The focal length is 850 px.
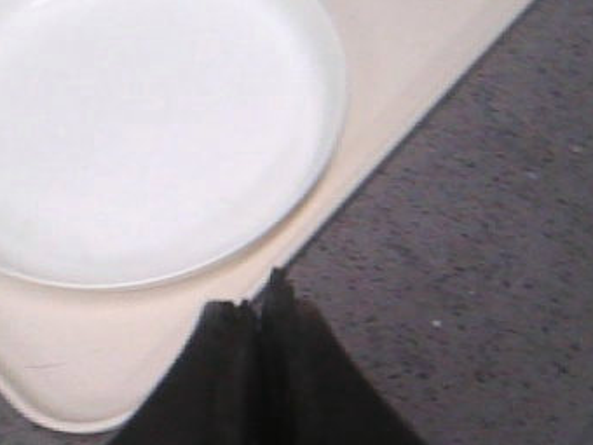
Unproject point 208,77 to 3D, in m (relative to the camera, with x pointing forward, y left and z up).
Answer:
(0.367, 0.038, 0.063)

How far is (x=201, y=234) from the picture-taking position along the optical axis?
1.074ft

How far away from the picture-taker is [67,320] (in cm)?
31.6

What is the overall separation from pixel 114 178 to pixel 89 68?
61 millimetres

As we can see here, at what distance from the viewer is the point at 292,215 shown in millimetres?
331

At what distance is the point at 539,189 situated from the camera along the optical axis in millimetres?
335

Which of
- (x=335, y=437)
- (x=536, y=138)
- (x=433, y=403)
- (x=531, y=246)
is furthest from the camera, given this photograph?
(x=536, y=138)

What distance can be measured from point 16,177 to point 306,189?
12.1cm

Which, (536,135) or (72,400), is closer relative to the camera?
(72,400)

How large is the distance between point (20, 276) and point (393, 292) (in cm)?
13.7

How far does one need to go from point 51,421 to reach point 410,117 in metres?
0.179

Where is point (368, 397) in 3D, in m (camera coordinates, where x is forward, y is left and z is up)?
(0.093, -0.008, -0.019)

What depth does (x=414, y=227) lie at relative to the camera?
330 millimetres

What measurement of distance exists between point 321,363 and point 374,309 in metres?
0.217

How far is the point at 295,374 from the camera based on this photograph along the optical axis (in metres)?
0.096

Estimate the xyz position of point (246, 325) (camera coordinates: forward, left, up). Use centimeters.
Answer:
(11.2, 0.6, -1.3)

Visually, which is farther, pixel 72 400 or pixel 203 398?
pixel 72 400

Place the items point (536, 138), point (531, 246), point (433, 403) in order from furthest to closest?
point (536, 138)
point (531, 246)
point (433, 403)

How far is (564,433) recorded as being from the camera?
290mm

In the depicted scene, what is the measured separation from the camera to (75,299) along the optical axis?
320 mm

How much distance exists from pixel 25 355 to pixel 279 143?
4.99 inches

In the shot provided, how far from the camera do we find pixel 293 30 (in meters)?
0.369

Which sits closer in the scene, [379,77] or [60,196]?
[60,196]
